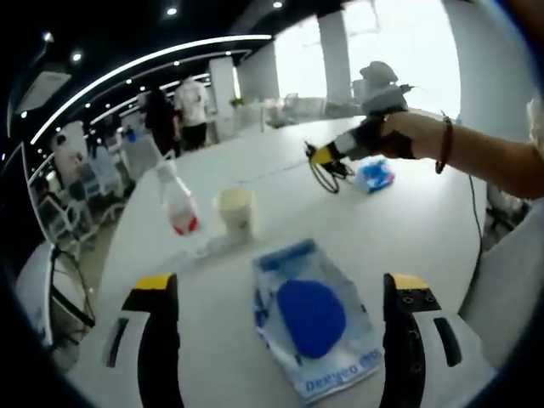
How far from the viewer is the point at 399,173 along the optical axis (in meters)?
0.46

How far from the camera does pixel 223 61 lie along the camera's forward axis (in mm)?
3957

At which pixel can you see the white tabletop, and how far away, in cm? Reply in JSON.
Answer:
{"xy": [425, 229], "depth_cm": 26.6}

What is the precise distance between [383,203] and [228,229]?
0.33m

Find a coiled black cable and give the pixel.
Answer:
[326,175]

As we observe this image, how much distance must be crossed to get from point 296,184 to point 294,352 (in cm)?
38.3

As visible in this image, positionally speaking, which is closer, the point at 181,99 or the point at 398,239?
the point at 398,239

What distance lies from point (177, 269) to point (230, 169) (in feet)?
1.38

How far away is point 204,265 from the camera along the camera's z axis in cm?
27.5

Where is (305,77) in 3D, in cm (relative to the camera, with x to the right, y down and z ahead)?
(52.0, -239.7, 295.1)

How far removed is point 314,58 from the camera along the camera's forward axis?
2510 millimetres

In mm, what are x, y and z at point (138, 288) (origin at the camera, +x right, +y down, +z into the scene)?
(-77, 49, 67)

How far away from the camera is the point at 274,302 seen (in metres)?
0.20

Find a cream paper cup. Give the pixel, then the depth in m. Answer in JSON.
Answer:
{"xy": [236, 210], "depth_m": 0.271}

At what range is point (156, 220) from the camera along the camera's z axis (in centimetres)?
40.2

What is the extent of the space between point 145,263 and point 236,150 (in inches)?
25.06

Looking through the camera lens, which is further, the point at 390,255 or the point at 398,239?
the point at 398,239

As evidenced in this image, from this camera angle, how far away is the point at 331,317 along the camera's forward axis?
17.3 centimetres

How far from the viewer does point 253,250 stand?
29.7 cm

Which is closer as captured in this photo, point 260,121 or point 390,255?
point 390,255

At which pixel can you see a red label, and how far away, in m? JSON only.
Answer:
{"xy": [193, 224], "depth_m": 0.252}
